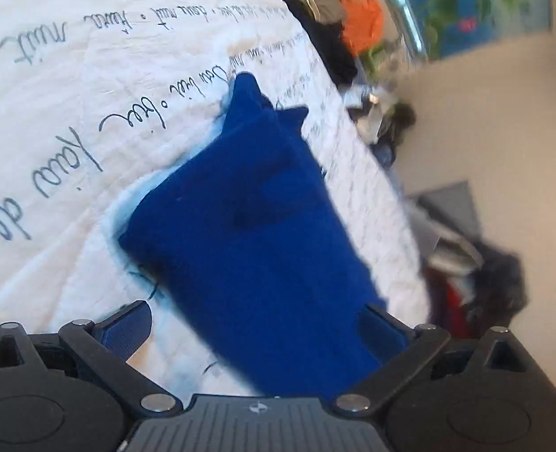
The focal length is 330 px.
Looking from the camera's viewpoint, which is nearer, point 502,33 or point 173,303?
point 173,303

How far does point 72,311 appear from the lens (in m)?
0.112

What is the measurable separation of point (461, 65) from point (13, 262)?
3112mm

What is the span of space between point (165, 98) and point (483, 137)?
2926mm

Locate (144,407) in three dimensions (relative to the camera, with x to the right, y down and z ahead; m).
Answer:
(-0.027, 0.037, 0.056)

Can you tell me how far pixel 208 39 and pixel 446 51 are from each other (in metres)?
2.718

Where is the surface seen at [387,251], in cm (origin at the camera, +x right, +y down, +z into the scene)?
(23.7, 5.4, 68.8)

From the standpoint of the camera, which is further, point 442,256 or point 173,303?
point 442,256

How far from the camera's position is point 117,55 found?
0.164 meters

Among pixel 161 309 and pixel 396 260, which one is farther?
pixel 396 260

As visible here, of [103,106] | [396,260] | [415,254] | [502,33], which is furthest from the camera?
[502,33]

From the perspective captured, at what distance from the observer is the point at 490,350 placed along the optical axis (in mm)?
76

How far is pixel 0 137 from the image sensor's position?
0.313 feet

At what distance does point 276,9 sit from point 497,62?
282.1cm

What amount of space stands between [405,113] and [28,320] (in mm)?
3025

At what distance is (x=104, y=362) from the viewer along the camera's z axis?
69 mm

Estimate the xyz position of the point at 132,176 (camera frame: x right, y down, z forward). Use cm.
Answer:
(-7.5, -2.6, 15.9)

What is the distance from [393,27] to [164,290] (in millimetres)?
2577

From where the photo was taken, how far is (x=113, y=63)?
0.160 m

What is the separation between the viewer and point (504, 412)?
0.161 feet

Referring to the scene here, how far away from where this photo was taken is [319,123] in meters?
0.492

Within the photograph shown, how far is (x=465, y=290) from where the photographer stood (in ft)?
5.538

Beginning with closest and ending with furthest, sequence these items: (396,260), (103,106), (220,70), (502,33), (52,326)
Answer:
(52,326) < (103,106) < (220,70) < (396,260) < (502,33)
